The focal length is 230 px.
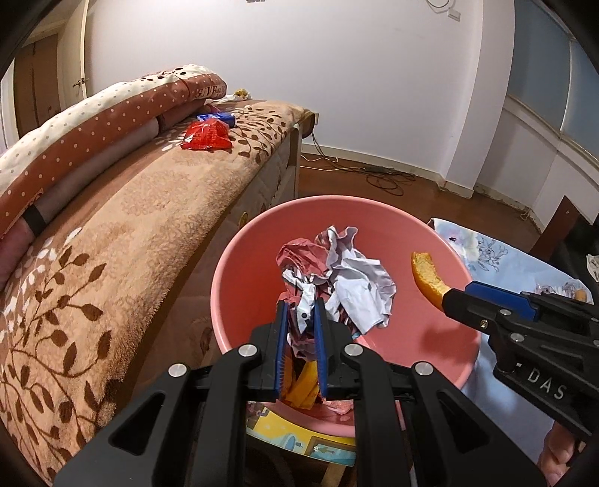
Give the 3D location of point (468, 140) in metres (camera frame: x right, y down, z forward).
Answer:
(1.157, -0.732, 1.147)

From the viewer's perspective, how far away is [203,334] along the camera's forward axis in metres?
0.300

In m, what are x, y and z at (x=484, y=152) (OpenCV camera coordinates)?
(1.322, -0.679, 1.149)

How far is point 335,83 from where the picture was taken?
4.029ft

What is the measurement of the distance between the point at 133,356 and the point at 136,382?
0.090 ft

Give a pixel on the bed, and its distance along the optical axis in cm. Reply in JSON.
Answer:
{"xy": [131, 210], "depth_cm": 23.4}

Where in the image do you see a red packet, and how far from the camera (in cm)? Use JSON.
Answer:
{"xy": [207, 136], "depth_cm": 36.2}

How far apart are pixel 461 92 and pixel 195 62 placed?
1.925 meters

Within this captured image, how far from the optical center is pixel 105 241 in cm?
19.5

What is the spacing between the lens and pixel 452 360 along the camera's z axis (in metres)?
0.141

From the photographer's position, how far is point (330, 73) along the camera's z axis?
3.875 ft

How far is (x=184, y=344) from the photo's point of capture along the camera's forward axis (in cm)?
25.1

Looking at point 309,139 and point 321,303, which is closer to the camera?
point 321,303

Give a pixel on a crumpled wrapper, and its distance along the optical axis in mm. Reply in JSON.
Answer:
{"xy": [352, 281], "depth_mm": 117}

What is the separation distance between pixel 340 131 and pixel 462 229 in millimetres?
1428

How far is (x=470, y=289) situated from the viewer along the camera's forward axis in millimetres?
124

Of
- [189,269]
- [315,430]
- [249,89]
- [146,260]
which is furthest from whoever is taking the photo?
[249,89]

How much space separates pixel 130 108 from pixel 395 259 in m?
0.507

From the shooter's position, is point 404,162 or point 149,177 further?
point 404,162

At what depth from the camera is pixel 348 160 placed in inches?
61.58

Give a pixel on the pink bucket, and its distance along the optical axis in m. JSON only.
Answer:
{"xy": [240, 262], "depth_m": 0.193}
